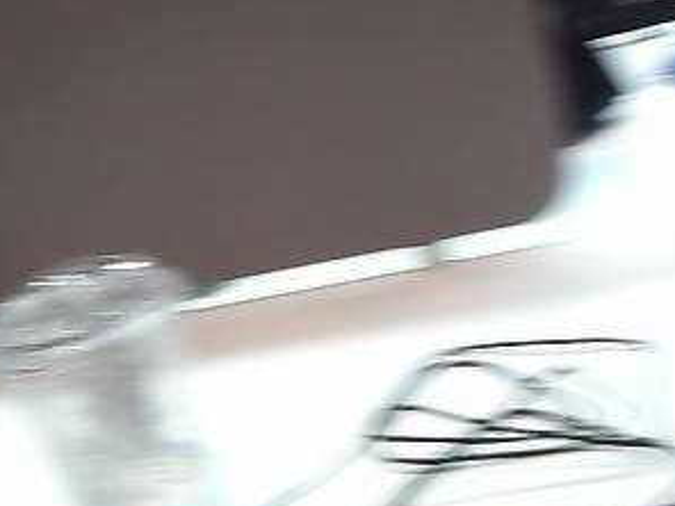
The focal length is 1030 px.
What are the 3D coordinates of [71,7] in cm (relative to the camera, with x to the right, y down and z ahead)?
(-17.1, -15.7, 67.5)

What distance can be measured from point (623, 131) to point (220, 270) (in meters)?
0.408

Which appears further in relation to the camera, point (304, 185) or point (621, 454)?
point (304, 185)

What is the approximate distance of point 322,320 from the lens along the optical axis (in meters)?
0.692

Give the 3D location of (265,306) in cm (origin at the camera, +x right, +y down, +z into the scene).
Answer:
(-5.1, 3.8, 74.4)

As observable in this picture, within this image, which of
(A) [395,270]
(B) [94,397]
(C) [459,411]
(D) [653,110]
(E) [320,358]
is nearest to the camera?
(B) [94,397]

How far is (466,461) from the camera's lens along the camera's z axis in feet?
1.564

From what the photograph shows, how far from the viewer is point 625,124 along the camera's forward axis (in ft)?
3.156

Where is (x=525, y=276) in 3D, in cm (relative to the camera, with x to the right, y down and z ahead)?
(11.9, 1.6, 67.6)

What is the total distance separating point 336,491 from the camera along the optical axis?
0.478m

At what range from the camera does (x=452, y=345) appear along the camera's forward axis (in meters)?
0.603

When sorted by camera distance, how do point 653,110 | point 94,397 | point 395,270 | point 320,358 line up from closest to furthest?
point 94,397 → point 320,358 → point 395,270 → point 653,110

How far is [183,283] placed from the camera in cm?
74.9

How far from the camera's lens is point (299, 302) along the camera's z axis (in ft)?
2.402

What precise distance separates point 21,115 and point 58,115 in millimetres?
26

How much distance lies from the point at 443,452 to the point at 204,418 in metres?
0.160

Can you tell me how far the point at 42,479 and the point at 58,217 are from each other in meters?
0.238

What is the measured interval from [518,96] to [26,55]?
32.1 cm

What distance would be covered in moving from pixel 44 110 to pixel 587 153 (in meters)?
0.453

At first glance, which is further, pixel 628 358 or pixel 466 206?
pixel 466 206

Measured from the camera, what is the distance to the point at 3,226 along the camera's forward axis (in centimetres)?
74.5

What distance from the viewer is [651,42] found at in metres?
1.217

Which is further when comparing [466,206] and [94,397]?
[466,206]
